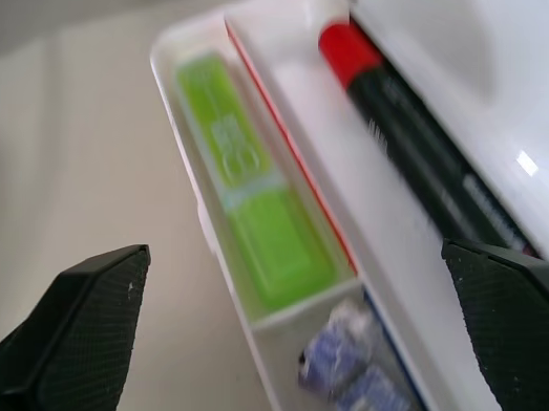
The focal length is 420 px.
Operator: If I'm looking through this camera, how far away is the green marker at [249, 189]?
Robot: Roughly 15 centimeters from the viewpoint.
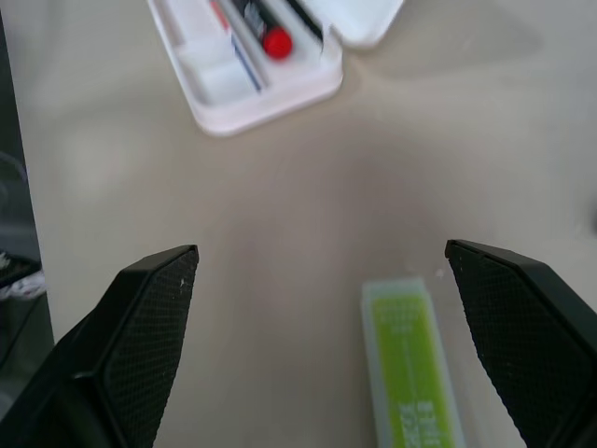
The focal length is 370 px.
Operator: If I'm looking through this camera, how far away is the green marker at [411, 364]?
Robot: Roughly 13 centimeters from the viewpoint.
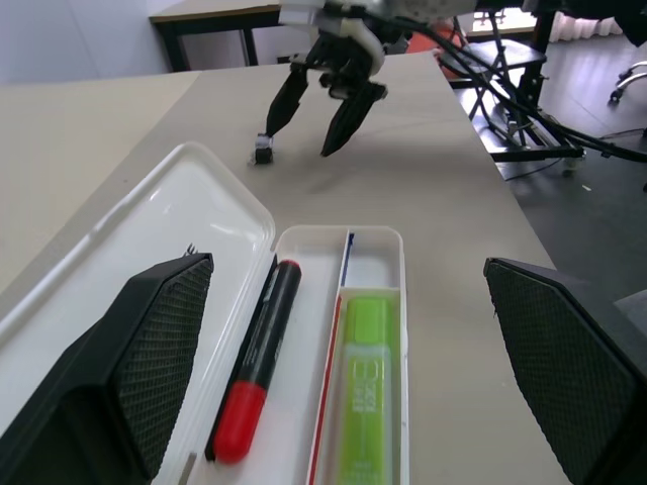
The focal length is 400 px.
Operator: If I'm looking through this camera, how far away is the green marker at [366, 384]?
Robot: Roughly 19 centimeters from the viewpoint.
